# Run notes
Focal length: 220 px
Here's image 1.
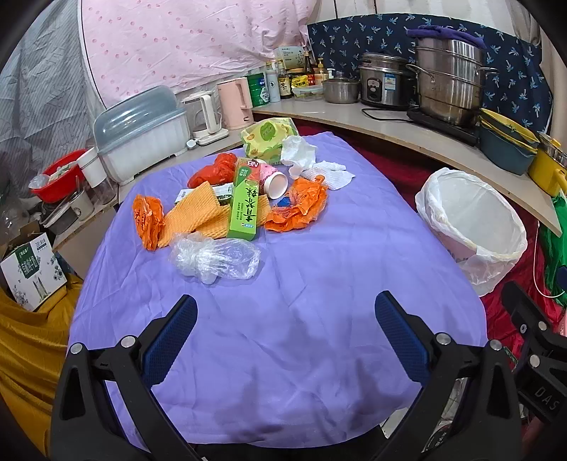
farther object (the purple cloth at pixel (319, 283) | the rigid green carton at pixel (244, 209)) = rigid green carton
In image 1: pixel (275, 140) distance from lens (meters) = 0.48
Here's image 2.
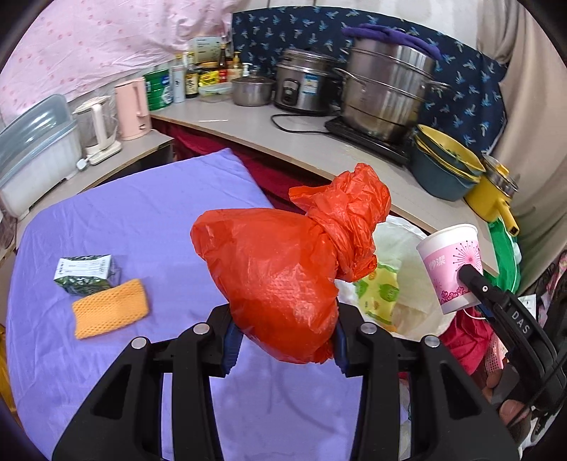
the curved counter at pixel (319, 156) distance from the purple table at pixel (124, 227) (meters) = 0.47
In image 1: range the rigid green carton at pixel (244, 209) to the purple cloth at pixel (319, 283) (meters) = 0.16
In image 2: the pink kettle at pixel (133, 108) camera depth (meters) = 0.58
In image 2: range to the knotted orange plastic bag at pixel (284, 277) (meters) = 0.08
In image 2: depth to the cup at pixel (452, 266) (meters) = 0.17
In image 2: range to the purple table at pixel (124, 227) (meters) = 0.33
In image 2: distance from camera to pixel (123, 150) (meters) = 0.59
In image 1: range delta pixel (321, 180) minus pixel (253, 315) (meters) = 0.14
